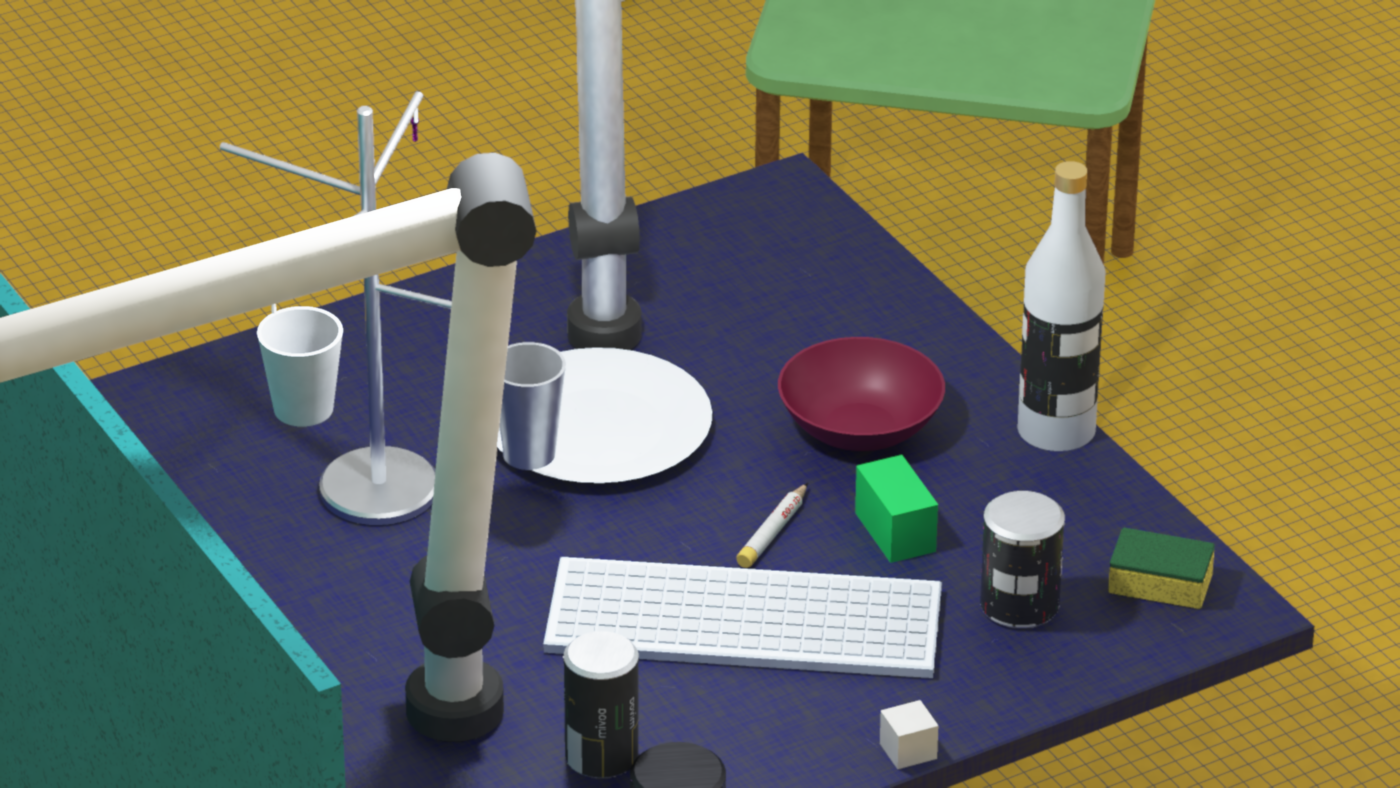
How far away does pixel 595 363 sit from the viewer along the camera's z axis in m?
5.127

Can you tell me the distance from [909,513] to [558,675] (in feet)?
1.227

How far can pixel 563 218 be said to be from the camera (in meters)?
6.461

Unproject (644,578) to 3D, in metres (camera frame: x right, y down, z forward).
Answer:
(-0.052, 0.172, 4.845)

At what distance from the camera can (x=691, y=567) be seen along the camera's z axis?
4.864 meters

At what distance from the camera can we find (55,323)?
172.13 inches

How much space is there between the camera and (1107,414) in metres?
6.134

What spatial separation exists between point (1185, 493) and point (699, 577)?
1.293m

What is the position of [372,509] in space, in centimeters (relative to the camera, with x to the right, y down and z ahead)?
(-31.1, 11.0, 493.3)

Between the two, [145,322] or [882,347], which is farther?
[882,347]

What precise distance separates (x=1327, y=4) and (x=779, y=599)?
230.4 cm

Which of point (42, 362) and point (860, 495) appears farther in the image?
point (860, 495)

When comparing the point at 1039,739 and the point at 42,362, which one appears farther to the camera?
the point at 1039,739

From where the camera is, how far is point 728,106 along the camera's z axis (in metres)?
6.670

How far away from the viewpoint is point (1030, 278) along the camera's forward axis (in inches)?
194.74

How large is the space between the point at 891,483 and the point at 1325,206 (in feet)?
5.675

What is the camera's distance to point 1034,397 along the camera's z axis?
5012 mm
